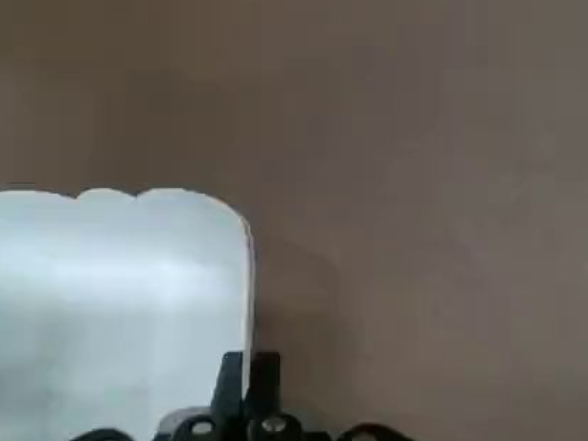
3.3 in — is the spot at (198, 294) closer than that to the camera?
Nope

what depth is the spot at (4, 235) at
7.1 in

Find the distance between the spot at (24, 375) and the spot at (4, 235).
1.8 in

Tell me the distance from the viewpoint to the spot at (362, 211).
7.3 in

